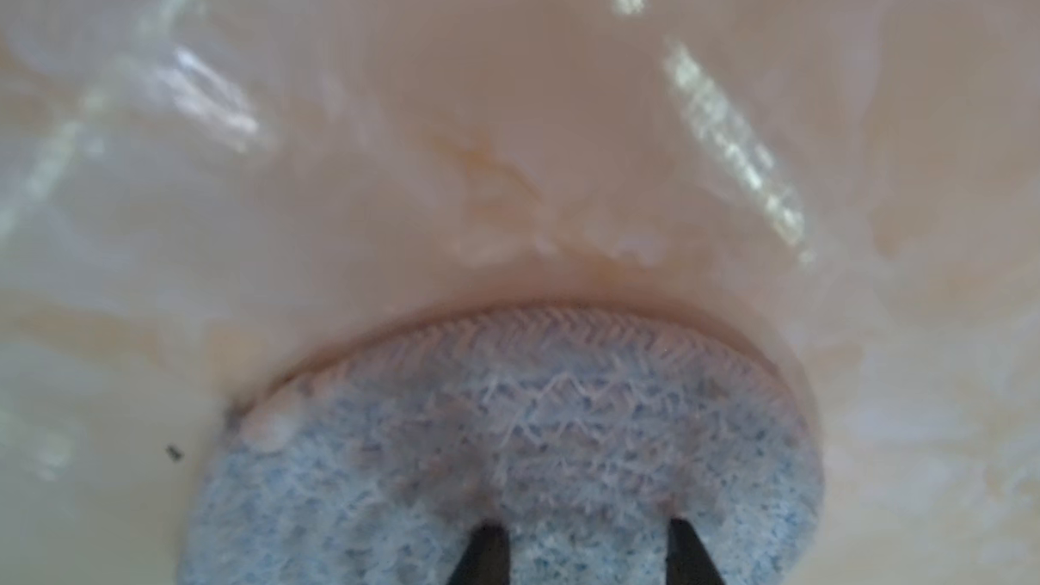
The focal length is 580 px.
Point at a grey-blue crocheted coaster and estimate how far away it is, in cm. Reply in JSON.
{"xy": [531, 409], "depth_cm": 8.1}
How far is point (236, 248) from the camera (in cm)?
6.6
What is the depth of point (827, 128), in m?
0.068
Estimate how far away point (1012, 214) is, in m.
0.080
